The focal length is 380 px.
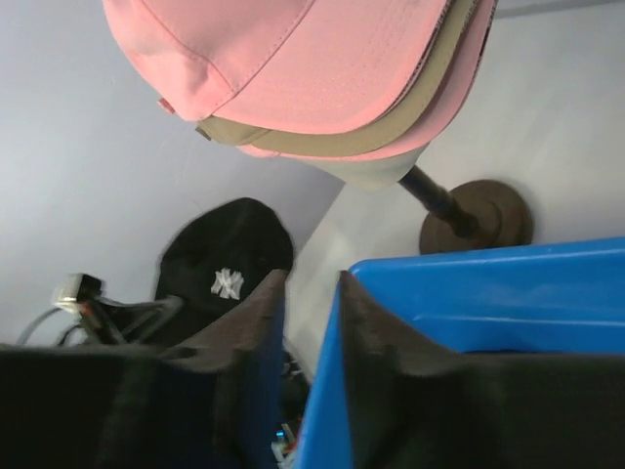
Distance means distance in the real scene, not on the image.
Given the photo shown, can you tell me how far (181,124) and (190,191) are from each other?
12.5 centimetres

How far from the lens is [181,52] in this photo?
23.4 centimetres

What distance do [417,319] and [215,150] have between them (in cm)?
48.0

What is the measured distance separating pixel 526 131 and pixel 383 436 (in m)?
0.59

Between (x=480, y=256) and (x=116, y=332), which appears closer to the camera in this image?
(x=480, y=256)

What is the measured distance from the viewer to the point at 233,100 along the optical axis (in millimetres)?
253

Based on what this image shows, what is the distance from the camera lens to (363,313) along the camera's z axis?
99 millimetres

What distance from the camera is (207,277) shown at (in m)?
0.47

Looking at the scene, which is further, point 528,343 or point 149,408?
point 528,343

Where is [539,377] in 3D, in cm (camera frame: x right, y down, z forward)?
(2.0, 1.3, 3.3)

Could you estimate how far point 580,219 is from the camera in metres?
0.44

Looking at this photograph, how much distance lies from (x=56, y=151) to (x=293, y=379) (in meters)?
0.54

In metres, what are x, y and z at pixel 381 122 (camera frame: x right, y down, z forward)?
(0.037, -0.063, 0.215)

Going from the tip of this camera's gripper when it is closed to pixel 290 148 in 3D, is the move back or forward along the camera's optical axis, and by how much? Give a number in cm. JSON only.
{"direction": "forward", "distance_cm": 11.6}

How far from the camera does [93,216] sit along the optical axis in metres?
0.68

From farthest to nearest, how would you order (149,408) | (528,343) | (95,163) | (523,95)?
(95,163) > (523,95) > (528,343) > (149,408)

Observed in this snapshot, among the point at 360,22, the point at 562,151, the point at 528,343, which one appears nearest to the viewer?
the point at 360,22

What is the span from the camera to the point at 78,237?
26.70 inches

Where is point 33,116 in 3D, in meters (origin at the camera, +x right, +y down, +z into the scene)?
(-0.437, -0.182, 0.585)

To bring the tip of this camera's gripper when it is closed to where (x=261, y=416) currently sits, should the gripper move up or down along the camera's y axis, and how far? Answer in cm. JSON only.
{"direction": "down", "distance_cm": 2.1}

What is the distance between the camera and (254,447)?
75mm

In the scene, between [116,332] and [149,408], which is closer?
[149,408]

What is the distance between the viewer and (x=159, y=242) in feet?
2.45

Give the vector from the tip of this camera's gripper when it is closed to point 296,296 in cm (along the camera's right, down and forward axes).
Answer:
(-3.7, 10.7, 61.4)

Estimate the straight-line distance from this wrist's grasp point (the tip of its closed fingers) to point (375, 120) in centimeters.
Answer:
10.9

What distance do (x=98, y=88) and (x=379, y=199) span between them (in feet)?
1.67

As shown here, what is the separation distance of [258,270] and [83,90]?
0.42 meters
